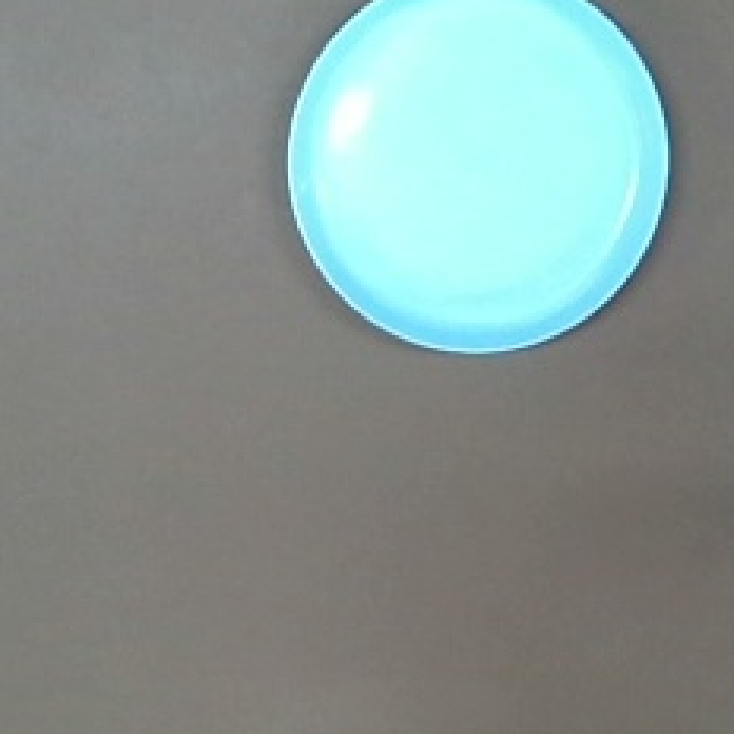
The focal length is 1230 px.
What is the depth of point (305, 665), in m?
0.667
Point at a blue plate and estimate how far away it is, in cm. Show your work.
Position in the image: (479, 121)
Edge pixels: (289, 161), (665, 161)
Apparent size = 665 − 289 = 376 px
Real size ≈ 18.4 cm
Distance from the camera = focal length × real size ÷ apparent size = 1230 × 18.4 ÷ 376 = 60.2 cm
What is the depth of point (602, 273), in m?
0.609
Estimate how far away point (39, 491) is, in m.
0.661
